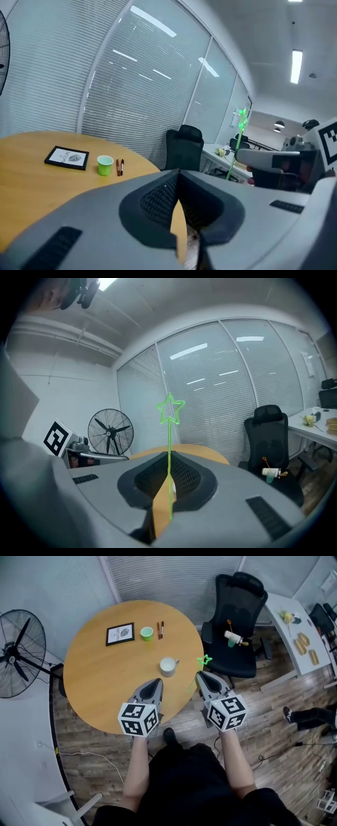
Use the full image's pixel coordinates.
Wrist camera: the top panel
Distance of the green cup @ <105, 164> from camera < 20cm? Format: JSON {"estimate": false}
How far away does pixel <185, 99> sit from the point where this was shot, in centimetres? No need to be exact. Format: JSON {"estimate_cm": 121}
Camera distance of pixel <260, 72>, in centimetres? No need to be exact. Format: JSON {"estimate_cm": 223}
